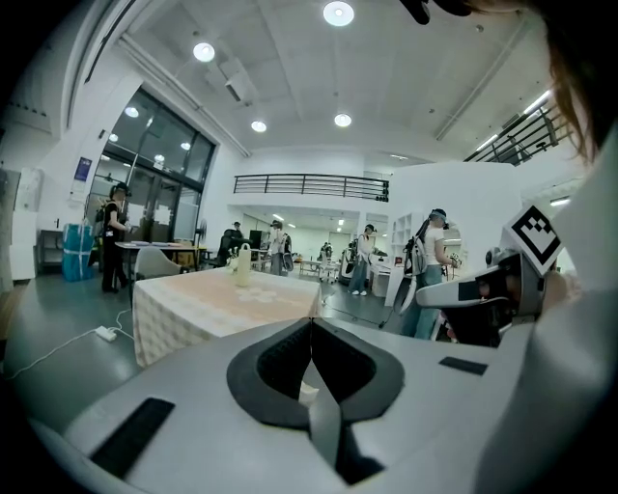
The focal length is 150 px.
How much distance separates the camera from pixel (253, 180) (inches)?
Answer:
217.3 in or so.
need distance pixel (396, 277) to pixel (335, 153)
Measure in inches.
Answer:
approx 197.1 in
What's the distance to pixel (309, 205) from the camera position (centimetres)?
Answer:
Estimated at 504.7 cm.
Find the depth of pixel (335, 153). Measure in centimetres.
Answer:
512.4 cm.
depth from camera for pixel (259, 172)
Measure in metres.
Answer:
5.504 m, roughly.
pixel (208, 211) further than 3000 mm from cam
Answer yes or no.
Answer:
yes
